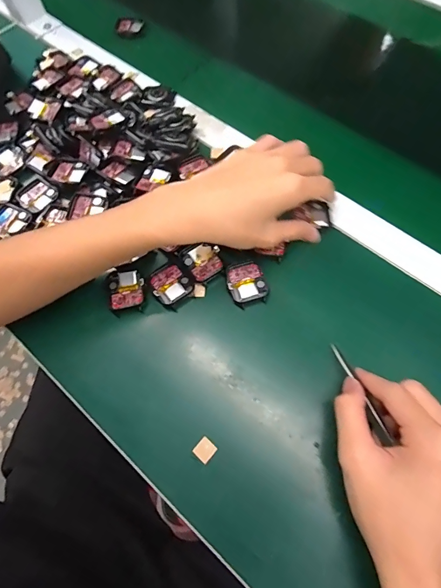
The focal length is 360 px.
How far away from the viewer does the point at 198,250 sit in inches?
14.68

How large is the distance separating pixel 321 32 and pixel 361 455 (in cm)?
85.0

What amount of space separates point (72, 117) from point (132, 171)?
0.375ft

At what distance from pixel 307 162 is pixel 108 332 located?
25.2cm

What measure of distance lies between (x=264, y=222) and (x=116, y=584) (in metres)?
0.45

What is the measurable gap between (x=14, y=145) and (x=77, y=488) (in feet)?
1.40

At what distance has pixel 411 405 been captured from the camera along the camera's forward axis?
0.784 feet

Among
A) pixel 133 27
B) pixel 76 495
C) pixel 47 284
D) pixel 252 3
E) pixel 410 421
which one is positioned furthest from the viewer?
pixel 252 3

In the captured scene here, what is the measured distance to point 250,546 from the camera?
0.29 meters

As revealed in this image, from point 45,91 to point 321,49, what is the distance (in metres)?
0.60

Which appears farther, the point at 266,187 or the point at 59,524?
the point at 59,524

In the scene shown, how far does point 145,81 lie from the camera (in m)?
0.49

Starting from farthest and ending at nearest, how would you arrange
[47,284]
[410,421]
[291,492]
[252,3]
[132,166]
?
[252,3]
[132,166]
[47,284]
[291,492]
[410,421]

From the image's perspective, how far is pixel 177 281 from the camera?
36.4 cm

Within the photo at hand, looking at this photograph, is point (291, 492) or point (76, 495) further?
point (76, 495)

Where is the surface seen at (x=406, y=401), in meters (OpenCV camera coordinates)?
(0.131, 0.075, 0.243)

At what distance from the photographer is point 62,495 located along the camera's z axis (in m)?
0.45

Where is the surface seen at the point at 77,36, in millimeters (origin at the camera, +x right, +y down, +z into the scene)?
(-219, -400, 556)

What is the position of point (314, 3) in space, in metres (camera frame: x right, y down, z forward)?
(0.198, -0.609, 0.710)

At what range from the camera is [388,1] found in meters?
0.63

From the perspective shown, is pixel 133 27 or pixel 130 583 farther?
pixel 133 27

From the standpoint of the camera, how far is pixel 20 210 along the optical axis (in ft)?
1.36

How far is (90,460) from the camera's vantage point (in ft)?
1.55
